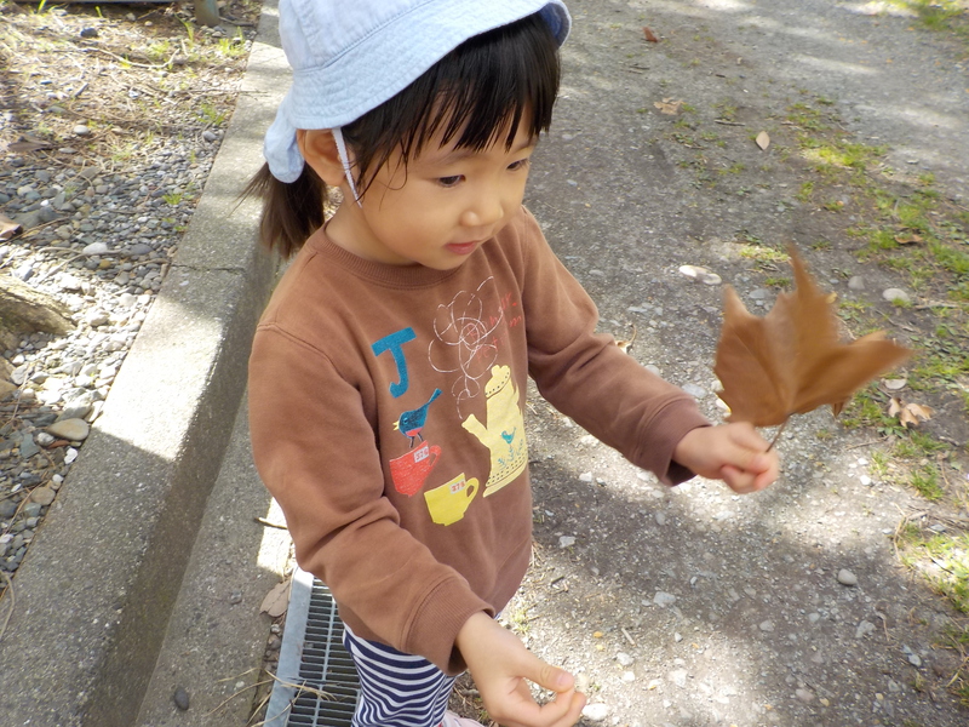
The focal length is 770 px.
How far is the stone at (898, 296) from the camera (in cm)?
301.0
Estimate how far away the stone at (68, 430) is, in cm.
210.4
